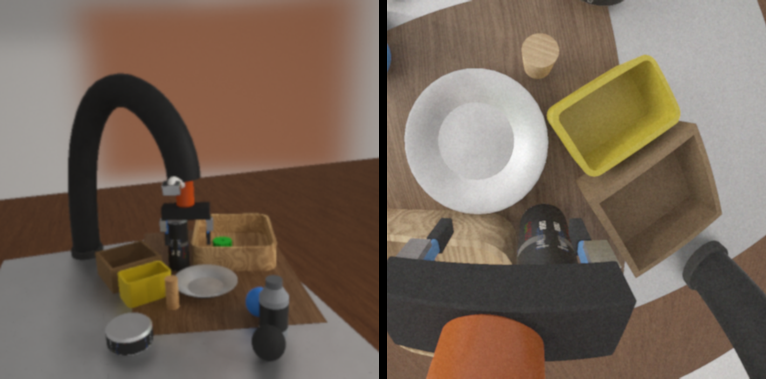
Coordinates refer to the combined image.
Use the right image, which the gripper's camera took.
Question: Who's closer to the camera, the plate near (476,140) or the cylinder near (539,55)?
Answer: The cylinder is closest.

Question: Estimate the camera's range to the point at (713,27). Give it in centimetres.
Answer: Estimated at 21.9 centimetres.

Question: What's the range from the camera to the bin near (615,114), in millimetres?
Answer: Its depth is about 232 millimetres.

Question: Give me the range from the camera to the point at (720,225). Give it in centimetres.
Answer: About 32.5 centimetres.

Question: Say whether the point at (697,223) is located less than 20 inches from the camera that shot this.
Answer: Yep.

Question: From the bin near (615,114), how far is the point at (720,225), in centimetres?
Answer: Roughly 25.4 centimetres.

